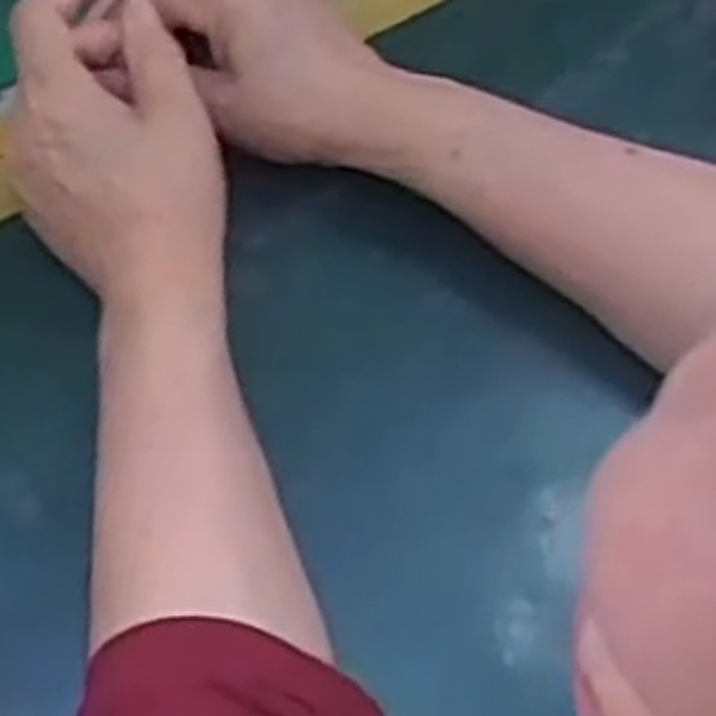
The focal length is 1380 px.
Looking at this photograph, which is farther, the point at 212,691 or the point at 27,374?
the point at 27,374

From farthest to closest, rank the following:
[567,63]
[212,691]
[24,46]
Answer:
[567,63]
[24,46]
[212,691]

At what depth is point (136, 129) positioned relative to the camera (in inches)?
19.08

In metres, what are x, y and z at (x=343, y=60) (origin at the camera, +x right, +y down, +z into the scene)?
(-0.005, -0.115, 0.529)

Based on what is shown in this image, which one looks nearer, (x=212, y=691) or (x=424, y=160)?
(x=212, y=691)

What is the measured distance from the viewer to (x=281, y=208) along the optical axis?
1.792ft

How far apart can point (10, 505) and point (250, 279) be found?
0.413ft

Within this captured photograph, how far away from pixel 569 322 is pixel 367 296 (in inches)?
3.06

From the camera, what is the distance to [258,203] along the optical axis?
1.787ft

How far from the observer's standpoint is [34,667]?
477 mm

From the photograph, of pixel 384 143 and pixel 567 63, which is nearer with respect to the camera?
pixel 384 143

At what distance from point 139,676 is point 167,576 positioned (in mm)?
30

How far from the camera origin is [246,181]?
1.786 ft

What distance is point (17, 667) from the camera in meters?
0.476

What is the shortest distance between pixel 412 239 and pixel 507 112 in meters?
0.061

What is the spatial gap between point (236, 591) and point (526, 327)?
0.172 m

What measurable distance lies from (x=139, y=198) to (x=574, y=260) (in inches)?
6.48

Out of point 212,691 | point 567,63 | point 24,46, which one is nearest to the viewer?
point 212,691

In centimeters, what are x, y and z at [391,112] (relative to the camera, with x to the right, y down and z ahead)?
(1.3, -9.4, 52.7)

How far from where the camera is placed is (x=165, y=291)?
1.548 ft

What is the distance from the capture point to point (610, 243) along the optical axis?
519 millimetres

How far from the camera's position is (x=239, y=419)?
1.557 feet

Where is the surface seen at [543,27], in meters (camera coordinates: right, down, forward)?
(0.082, -0.146, 0.609)
